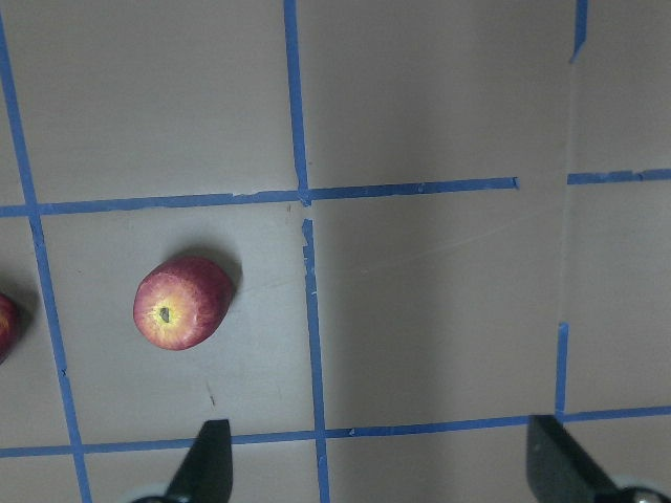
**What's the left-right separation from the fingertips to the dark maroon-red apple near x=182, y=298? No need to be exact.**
Left by 14 cm

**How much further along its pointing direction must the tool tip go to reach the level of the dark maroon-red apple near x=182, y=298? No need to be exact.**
22 cm

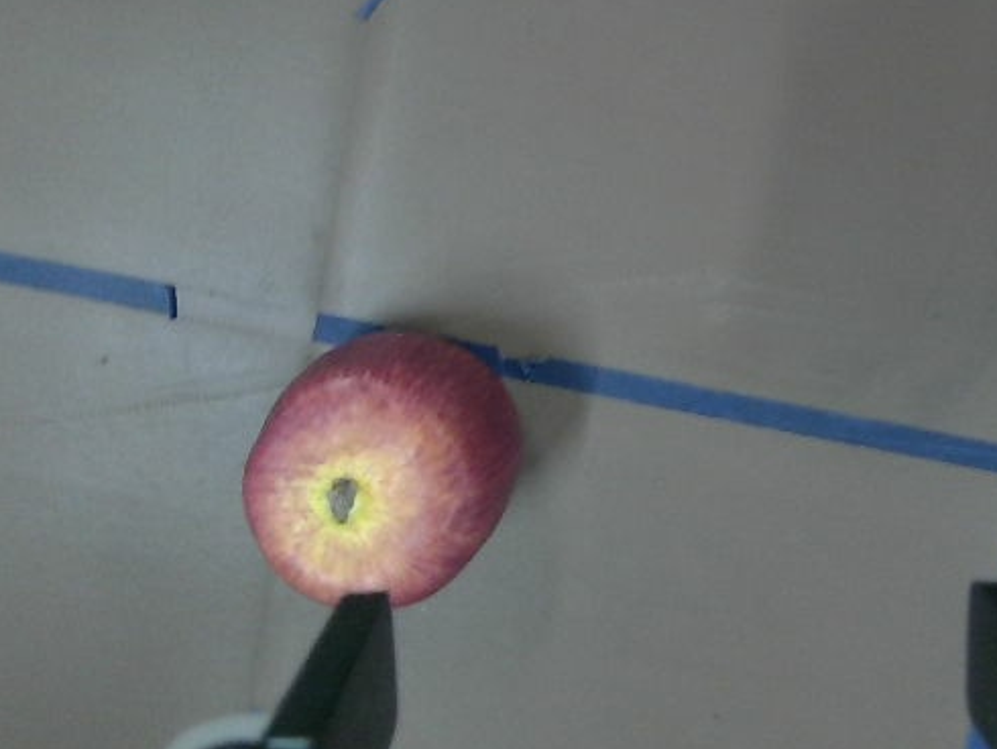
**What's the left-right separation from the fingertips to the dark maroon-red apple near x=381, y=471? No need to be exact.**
Left by 7 cm

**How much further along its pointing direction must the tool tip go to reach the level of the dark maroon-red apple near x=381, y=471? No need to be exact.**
9 cm

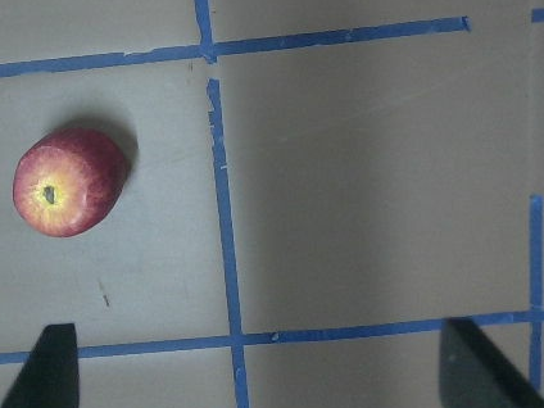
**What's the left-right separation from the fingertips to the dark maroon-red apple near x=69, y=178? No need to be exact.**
Left by 11 cm

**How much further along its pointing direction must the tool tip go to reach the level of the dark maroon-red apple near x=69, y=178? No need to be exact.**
24 cm

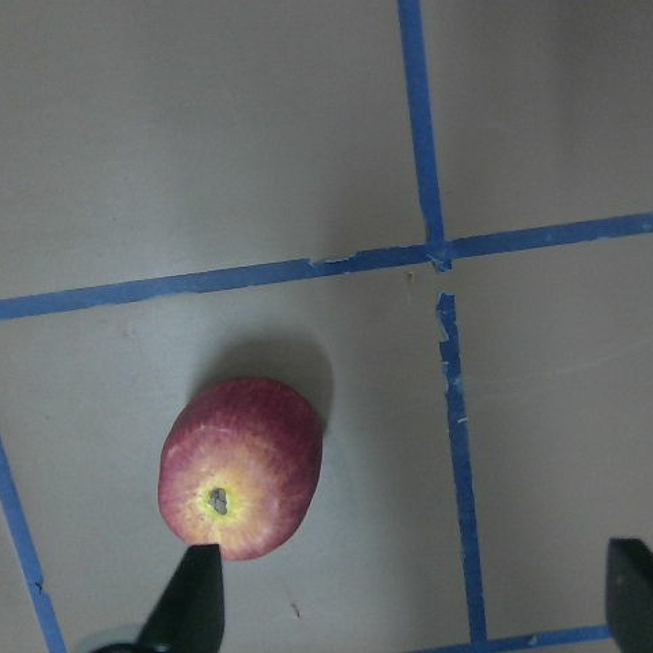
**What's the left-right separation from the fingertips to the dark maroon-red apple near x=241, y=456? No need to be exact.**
Left by 6 cm

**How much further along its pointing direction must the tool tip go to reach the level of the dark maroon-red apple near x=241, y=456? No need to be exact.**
10 cm

